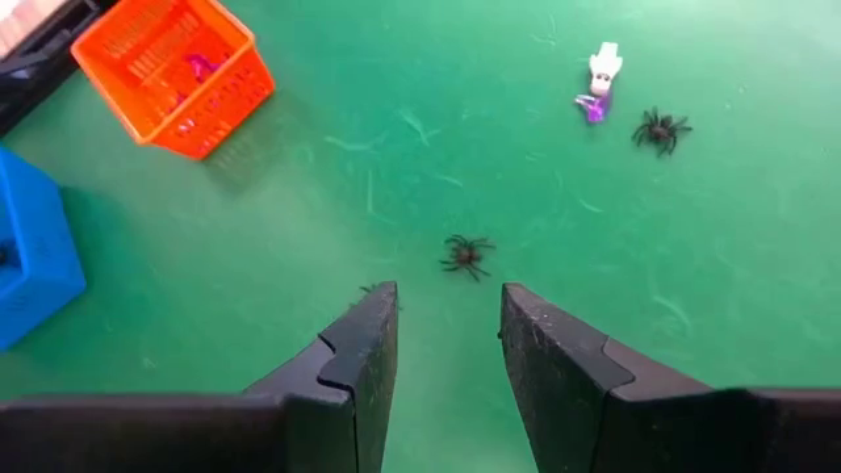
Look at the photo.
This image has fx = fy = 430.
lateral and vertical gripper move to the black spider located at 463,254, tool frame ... 2 cm right and 5 cm down.
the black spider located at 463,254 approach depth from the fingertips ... 15 cm.
